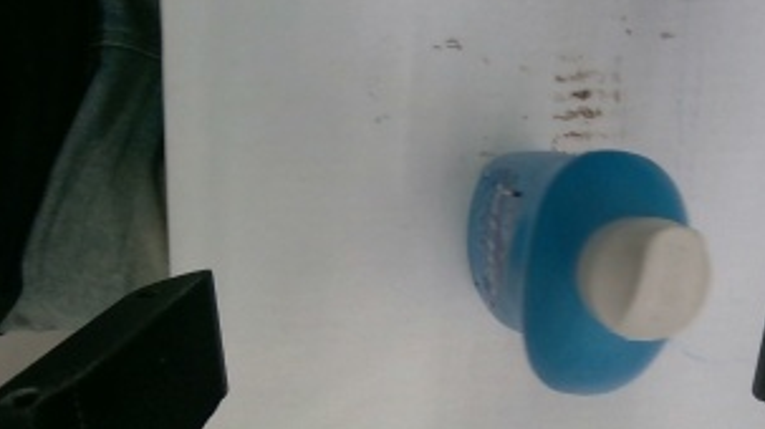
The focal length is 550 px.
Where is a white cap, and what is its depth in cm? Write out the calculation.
Pixel: (642, 261)
Opposite edges: (579, 278), (708, 278)
Size in pixels = 708 - 579 = 129 px
Physical size ≈ 3.2 cm
Distance from the camera = focal length · physical size / size in pixels = 550 · 3.2 / 129 = 13.6 cm
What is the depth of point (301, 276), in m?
0.326
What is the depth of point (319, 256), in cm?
32.5
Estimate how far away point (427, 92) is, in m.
0.316
